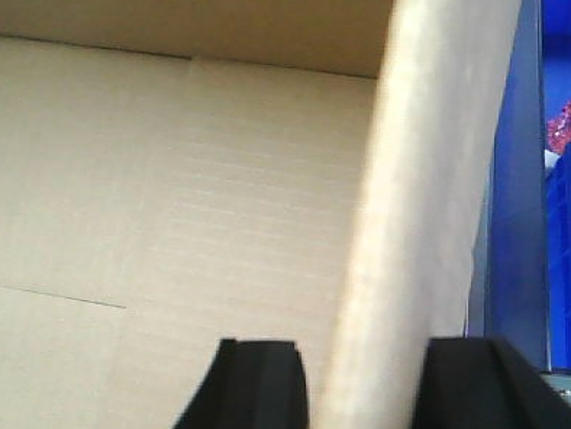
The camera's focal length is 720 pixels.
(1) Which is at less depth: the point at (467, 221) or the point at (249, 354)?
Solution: The point at (249, 354) is closest.
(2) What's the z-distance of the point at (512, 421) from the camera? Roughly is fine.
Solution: 88 millimeters.
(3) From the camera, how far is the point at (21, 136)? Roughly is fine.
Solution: It's roughly 366 millimeters from the lens.
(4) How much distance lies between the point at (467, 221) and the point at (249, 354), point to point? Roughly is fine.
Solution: The distance is about 55 millimeters.
